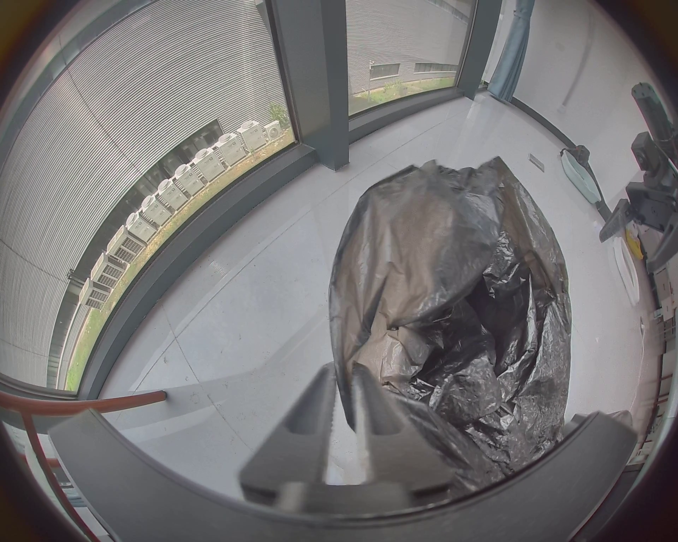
Query: What's the 3D distance pixel [244, 325] to pixel [311, 356]?
Result: Around 6 inches.
Query: In this photo, does pixel [327, 136] lie less than 30 inches from the point the shot was taken from? True or false?
Result: True.
Query: Is pixel [321, 249] or is pixel [282, 349] the farther one from the camera?
Result: Pixel [321, 249].
Query: For my depth test, please say which of pixel [244, 325] and pixel [298, 122] is the farther object.
Result: Pixel [298, 122].
Query: What's the camera depth reading for pixel [311, 356]?
Result: Around 13 inches.
Query: How far into the scene is pixel [240, 296], counting from the camera?
Result: Around 15 inches.
Query: Based on this photo, what's the distance between pixel [282, 349] and pixel [327, 136]?
Result: Around 21 inches.
